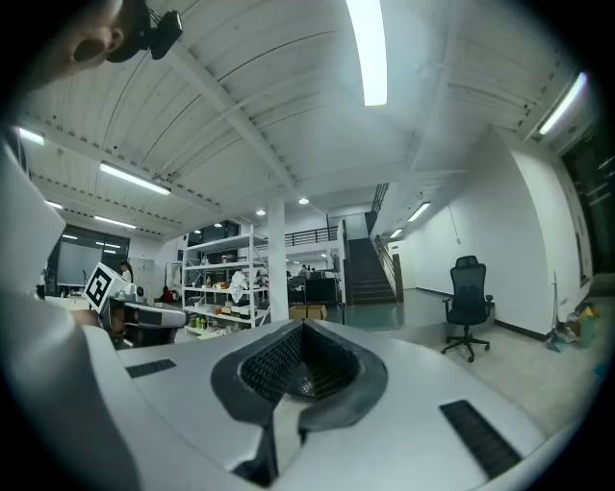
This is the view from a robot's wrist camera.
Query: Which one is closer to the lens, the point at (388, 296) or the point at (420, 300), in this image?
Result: the point at (420, 300)
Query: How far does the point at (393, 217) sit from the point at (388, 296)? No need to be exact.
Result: ~2.5 m
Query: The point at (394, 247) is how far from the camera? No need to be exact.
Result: ~5.6 m
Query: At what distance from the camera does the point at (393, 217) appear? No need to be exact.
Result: ~4.3 m
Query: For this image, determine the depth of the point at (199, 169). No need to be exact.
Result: ~1.9 m
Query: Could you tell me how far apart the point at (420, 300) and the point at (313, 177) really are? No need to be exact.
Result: ~3.9 m
